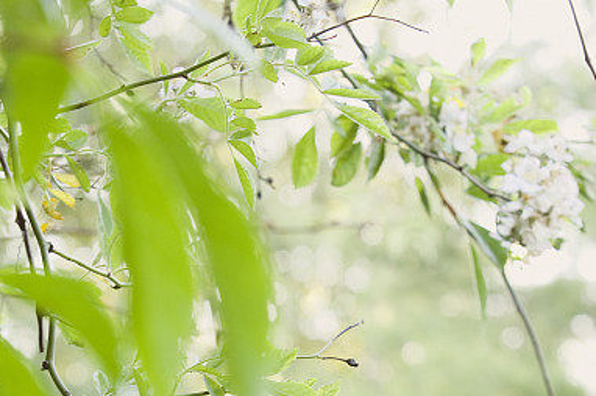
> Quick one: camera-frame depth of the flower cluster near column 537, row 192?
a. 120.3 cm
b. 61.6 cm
a
